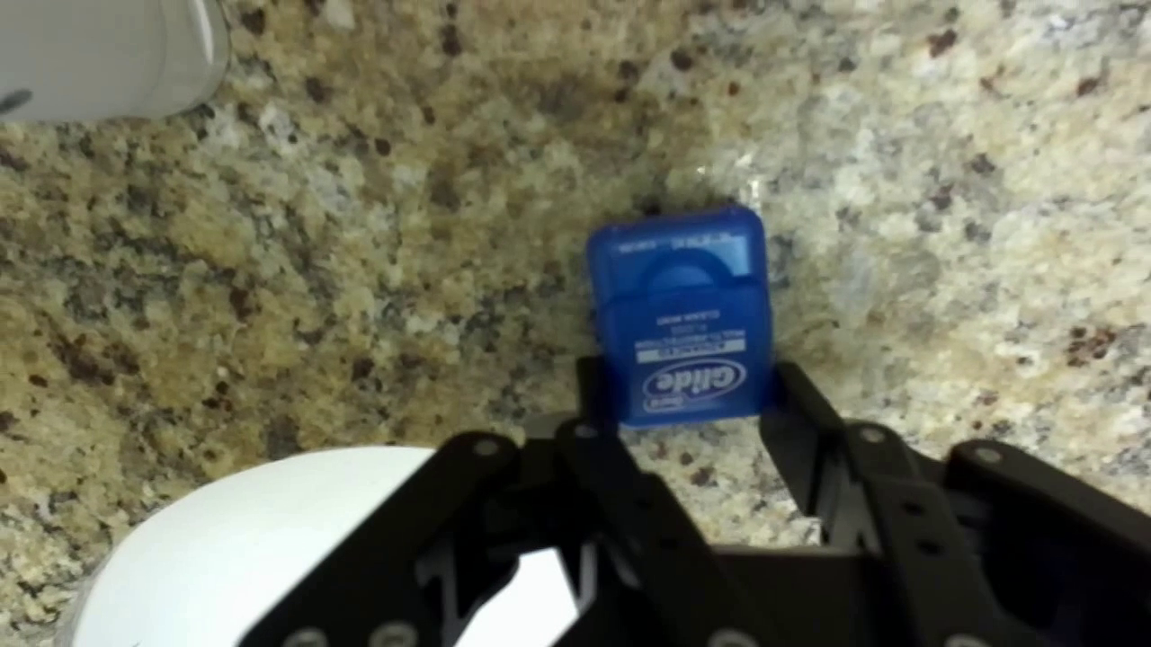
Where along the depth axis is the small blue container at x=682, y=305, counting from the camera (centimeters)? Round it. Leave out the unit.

14

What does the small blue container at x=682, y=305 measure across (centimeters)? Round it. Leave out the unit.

4

